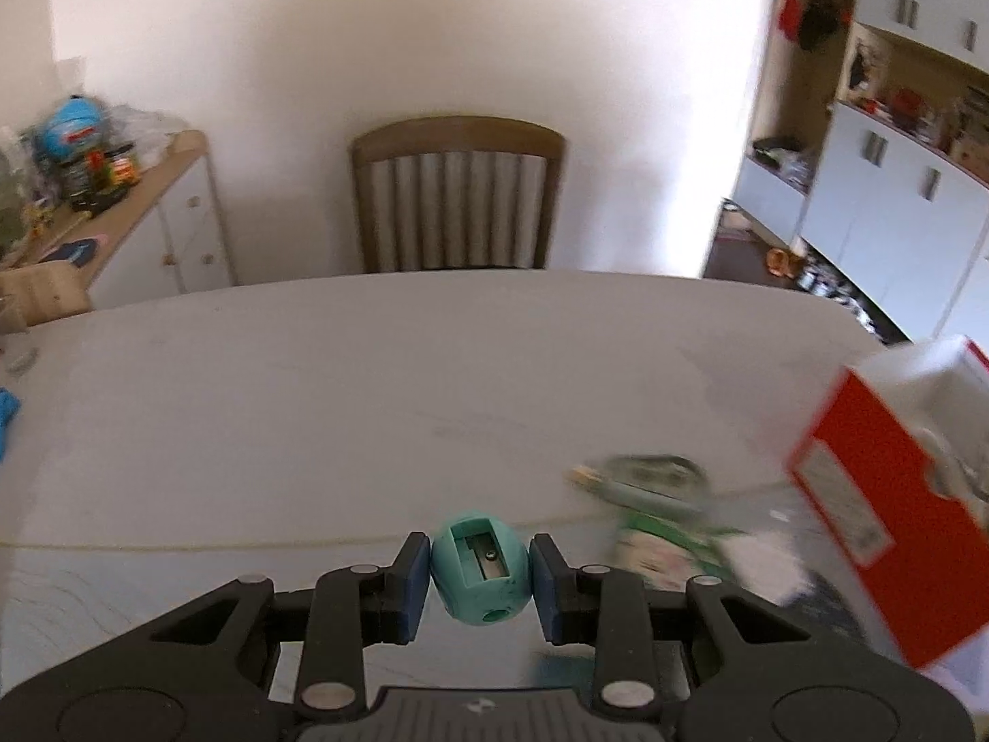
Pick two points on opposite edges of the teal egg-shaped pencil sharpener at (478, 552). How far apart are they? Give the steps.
Real span ≈ 3.3 cm
Edge pixels: (476, 514), (484, 624)
Span in pixels = sqrt((484 - 476)^2 + (624 - 514)^2) = 110 px
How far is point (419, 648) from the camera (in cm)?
25.9
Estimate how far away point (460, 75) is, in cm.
89.2
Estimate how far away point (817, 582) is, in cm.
28.8
